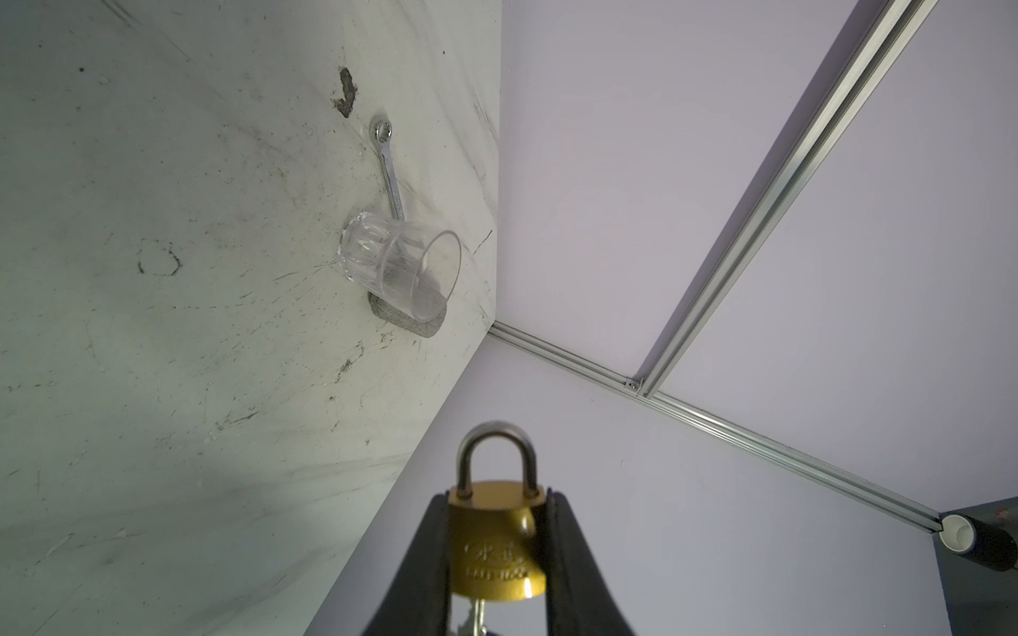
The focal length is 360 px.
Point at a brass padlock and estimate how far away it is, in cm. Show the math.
Pixel: (496, 511)
Edge pixels: (449, 511), (543, 511)
Span in pixels = 543 - 449 = 94 px
Actual span ≈ 2.2 cm
Depth = focal length · actual span / span in pixels = 360 · 2.2 / 94 = 8.4 cm
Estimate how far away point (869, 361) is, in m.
0.53
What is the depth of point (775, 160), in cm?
43.4
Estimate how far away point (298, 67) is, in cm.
24.0
